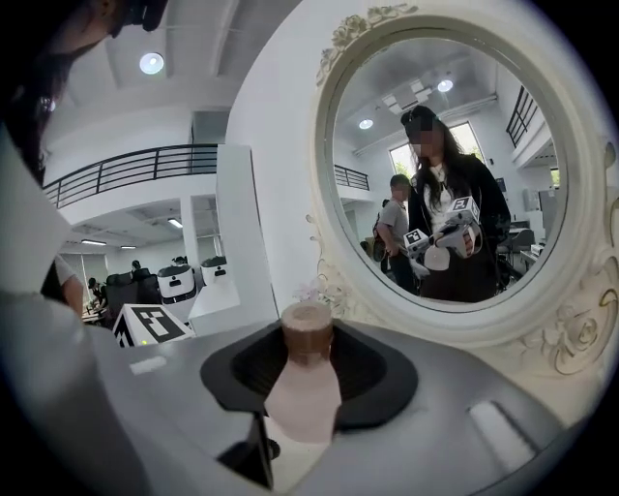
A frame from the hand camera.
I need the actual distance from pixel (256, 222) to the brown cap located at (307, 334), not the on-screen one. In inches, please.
39.2
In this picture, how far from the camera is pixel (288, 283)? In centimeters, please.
72.1
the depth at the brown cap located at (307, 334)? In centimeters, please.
8.5
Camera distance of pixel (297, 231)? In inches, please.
21.1
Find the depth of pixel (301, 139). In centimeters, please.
40.6
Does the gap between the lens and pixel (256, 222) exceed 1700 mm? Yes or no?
No
